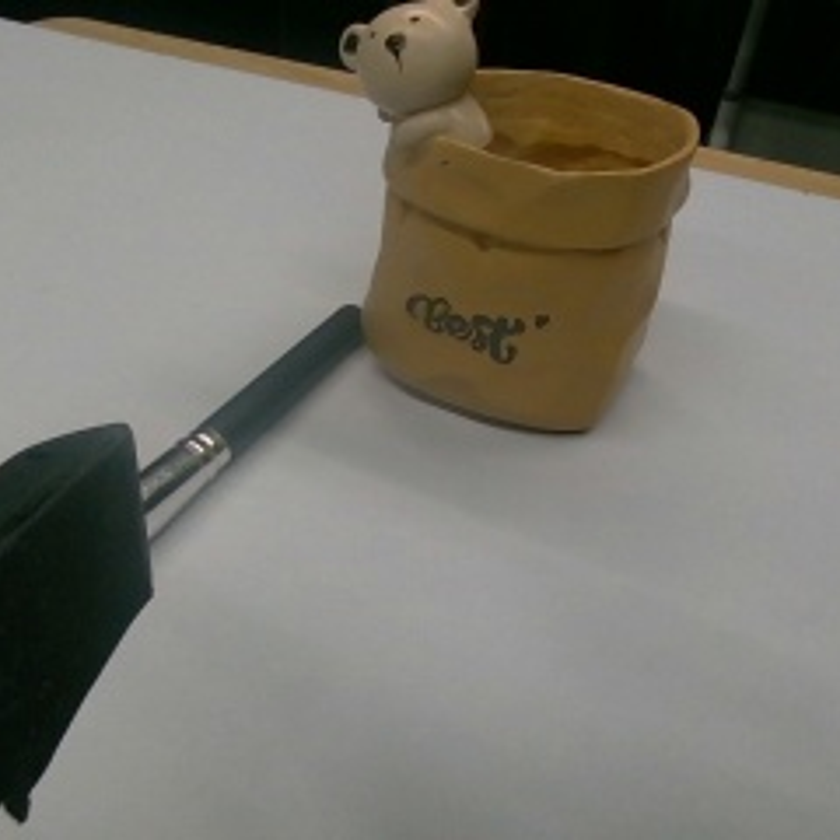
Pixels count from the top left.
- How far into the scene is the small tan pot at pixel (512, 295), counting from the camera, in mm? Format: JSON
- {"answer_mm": 184}
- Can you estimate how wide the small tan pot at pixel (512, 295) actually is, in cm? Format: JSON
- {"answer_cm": 7.1}
